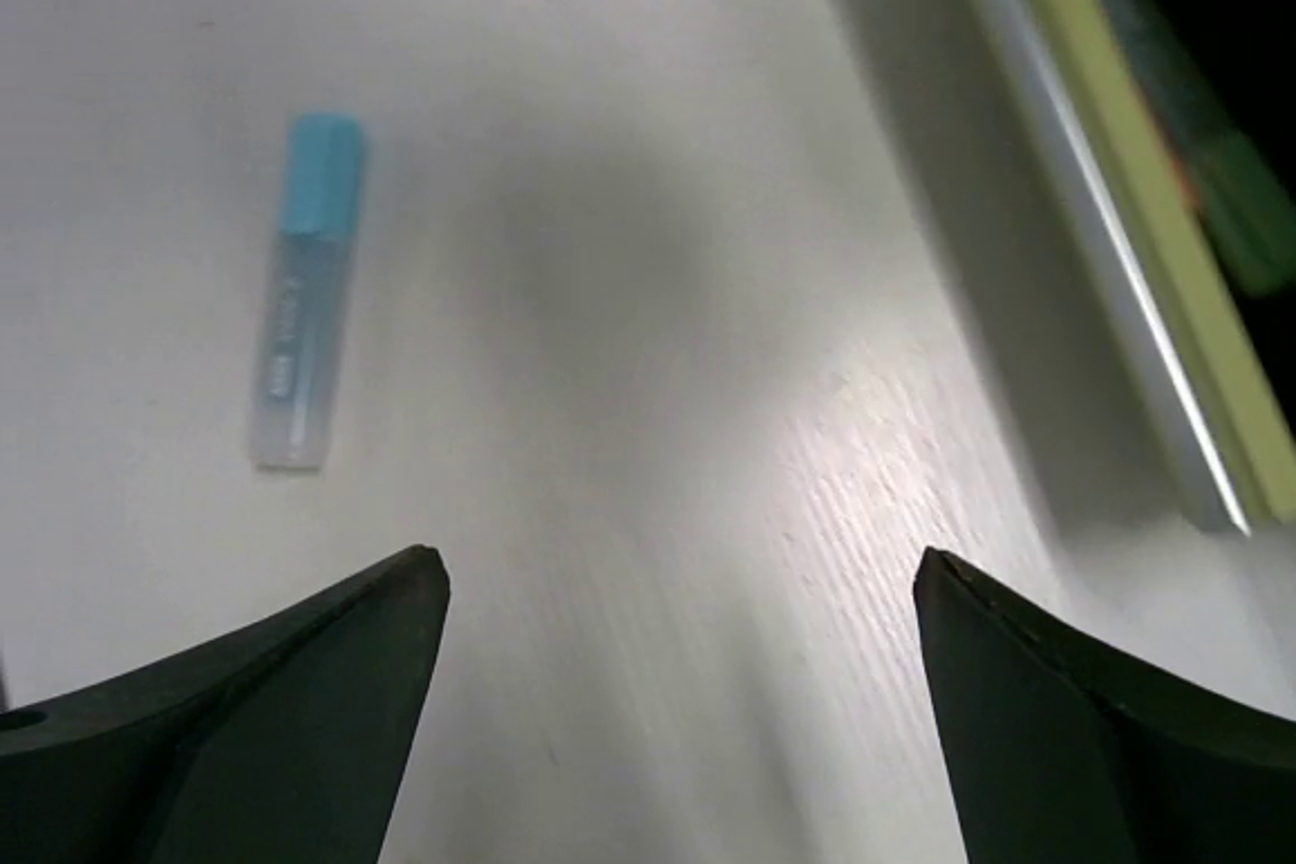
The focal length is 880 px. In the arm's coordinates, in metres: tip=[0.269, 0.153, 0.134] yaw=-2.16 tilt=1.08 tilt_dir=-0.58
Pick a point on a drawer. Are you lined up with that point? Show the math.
Drawer: at (1241, 466)
Where the gripper would land, going straight down: (698, 603)
Error right in the picture ≈ 0.122 m
Error up in the picture ≈ 0.028 m
Picture right, in the arm's axes = (cos(yaw), sin(yaw)) = (cos(-2.16), sin(-2.16)) = (-0.556, -0.831)
Picture up, in the arm's axes = (-sin(yaw), cos(yaw)) = (0.831, -0.556)
Move = error right · picture right + error up · picture up = 0.122 · (-0.556, -0.831) + 0.028 · (0.831, -0.556) = (-0.045, -0.117) m
New position = tip + move = (0.269, 0.153) + (-0.045, -0.117) = (0.224, 0.036) m
Length of the move = √((-0.045)² + (-0.117)²) = 0.125 m
Lined up (within 0.02 m)? 0.125 ≥ 0.02, so no
